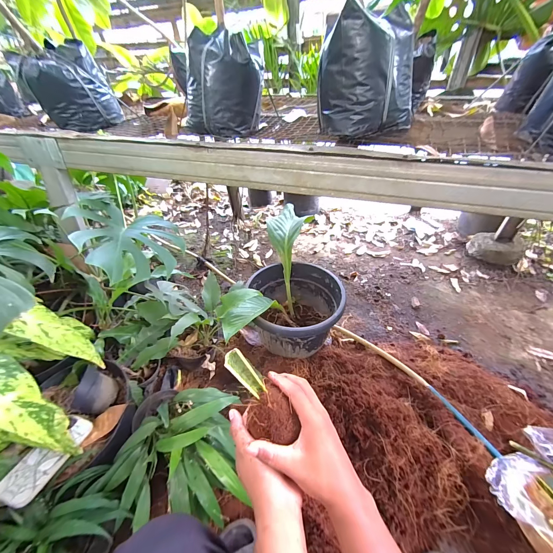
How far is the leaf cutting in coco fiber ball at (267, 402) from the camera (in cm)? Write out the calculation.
Endpoints: (236, 347), (285, 445)
Real size ≈ 13.8 cm
Size in pixels = √((285 - 236)² + (445 - 347)²) = 110 px
Focal length ≈ 270 px
Distance from the camera = focal length · real size / size in pixels = 270 · 13.8 / 110 = 33.9 cm
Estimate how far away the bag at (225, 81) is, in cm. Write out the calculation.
Endpoints: (225, 28), (225, 137)
Real size ≈ 26.4 cm
Size in pixels = 137 - 28 = 109 px
Distance from the camera = focal length · real size / size in pixels = 270 · 26.4 / 109 = 65.4 cm
